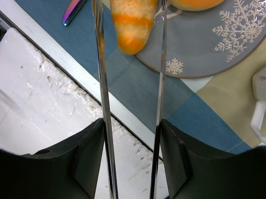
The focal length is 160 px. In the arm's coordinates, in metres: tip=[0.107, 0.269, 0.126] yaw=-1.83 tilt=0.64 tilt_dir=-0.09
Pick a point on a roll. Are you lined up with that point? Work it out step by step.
Roll: at (133, 20)
Spot straight below the gripper: (141, 95)
Offset right in the image ≈ -0.007 m
Offset up in the image ≈ 0.102 m
Image right, in the arm's axes = (cos(yaw), sin(yaw)) = (cos(-1.83), sin(-1.83)) = (-0.256, -0.967)
Image up, in the arm's axes = (-sin(yaw), cos(yaw)) = (0.967, -0.256)
Move = offset right × image right + offset up × image up = -0.007 × (-0.256, -0.967) + 0.102 × (0.967, -0.256) = (0.100, -0.019) m
New position = tip + move = (0.107, 0.269) + (0.100, -0.019) = (0.207, 0.250) m
Distance to move = √(0.100² + (-0.019)²) = 0.102 m
Lined up (within 0.02 m)? 0.102 ≥ 0.02, so no
